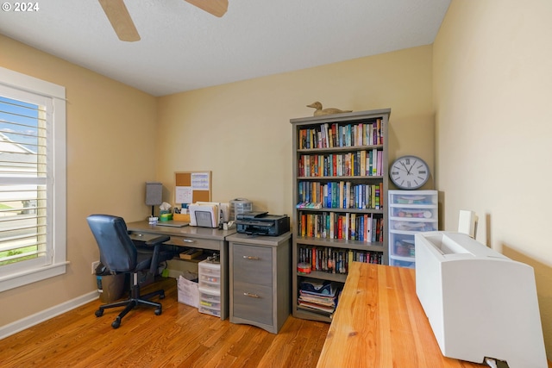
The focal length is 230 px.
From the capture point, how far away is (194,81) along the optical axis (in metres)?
2.73

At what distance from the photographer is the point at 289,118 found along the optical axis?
248 cm

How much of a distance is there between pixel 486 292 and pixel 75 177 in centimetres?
311

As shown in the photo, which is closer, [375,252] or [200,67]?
[375,252]

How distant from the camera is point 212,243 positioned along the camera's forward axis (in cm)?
214

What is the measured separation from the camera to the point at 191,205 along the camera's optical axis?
2572mm

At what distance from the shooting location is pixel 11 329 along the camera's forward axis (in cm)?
189

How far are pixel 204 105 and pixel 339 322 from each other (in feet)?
9.31

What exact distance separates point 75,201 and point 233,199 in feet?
5.17

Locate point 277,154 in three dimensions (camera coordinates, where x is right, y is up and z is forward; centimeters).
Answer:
(1, 33, 253)

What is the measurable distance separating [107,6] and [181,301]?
8.20 feet

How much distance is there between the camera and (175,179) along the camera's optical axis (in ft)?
10.2

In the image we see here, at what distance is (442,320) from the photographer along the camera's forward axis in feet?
1.93

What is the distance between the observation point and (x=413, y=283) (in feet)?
3.37

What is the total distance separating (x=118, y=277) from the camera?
8.09 ft

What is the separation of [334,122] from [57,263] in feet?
9.56

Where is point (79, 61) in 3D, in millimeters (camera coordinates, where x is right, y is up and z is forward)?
(-1958, 1222, 2277)

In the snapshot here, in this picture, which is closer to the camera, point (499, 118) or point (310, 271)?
point (499, 118)

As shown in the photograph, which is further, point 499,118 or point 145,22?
point 145,22

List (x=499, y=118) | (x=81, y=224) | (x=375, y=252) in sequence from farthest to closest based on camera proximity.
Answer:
1. (x=81, y=224)
2. (x=375, y=252)
3. (x=499, y=118)

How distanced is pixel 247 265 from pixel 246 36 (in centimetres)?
194

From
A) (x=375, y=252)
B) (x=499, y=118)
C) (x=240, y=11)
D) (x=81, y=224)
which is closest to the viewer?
(x=499, y=118)

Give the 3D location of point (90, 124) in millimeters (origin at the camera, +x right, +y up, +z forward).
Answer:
(-1987, 639, 2451)
